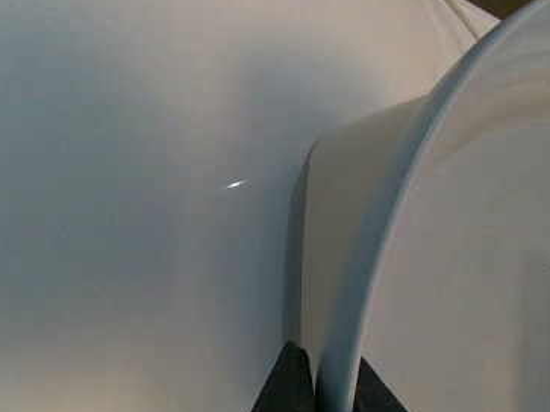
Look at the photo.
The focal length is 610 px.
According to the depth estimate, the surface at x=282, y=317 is 43.0 centimeters from the camera.
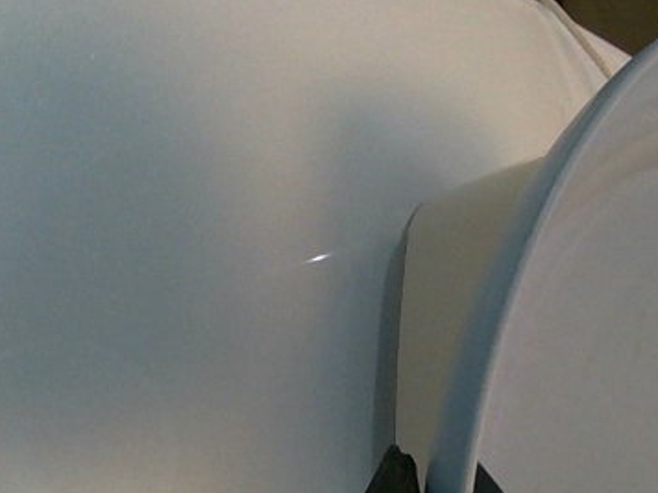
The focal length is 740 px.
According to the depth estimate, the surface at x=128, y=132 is 39.5 centimeters from the camera.
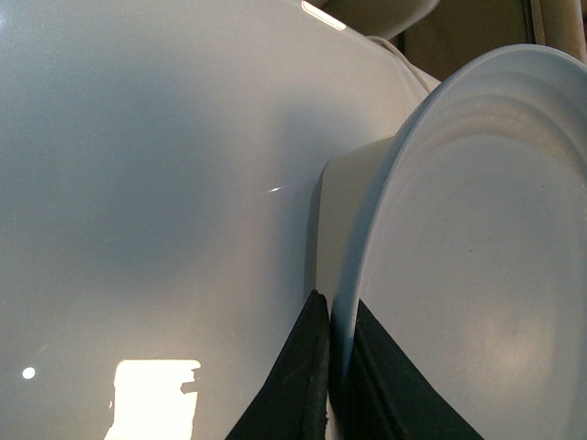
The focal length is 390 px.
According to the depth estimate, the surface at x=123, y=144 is 35.3 centimeters from the camera.
